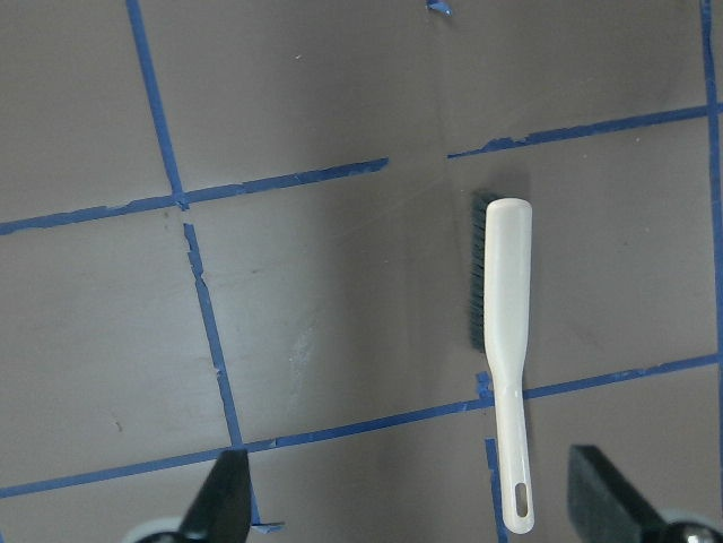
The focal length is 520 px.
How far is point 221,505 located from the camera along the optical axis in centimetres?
11.7

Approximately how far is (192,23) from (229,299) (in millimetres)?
234

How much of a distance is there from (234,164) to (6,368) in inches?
10.79

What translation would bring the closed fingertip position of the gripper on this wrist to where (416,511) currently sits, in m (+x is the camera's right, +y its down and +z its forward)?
(0.039, 0.180, 0.363)

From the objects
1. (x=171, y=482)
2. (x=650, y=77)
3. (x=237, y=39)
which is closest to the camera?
(x=237, y=39)

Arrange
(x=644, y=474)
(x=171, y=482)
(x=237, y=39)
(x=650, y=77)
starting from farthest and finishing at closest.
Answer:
1. (x=644, y=474)
2. (x=171, y=482)
3. (x=650, y=77)
4. (x=237, y=39)

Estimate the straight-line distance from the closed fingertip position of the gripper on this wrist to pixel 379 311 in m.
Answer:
0.326

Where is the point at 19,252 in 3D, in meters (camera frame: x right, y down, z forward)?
(-0.297, -0.018, 0.451)

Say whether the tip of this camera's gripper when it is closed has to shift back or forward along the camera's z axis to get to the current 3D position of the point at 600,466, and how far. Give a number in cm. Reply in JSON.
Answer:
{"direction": "back", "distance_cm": 3.0}

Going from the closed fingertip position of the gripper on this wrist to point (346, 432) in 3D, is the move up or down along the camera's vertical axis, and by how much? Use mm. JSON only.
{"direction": "down", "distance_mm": 95}

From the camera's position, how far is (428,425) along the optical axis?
20.02 inches

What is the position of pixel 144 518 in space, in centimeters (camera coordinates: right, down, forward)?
(-21.1, 23.5, 50.1)

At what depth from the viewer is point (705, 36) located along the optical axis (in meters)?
0.465

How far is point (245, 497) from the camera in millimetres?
141

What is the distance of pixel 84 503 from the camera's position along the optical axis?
49.4cm

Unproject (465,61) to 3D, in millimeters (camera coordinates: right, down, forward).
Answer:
(88, -183, 453)

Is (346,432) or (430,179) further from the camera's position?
(346,432)

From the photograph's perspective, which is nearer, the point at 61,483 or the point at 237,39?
the point at 237,39

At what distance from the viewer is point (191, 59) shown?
43.6cm

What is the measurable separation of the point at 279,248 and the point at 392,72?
0.181 meters

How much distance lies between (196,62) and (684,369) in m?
0.539

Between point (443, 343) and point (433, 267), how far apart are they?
0.074m

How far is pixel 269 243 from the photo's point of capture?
0.467m

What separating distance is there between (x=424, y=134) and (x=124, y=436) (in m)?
0.388

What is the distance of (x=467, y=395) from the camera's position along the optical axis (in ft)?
1.663

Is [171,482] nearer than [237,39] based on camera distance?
No

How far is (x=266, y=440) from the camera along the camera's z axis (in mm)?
498
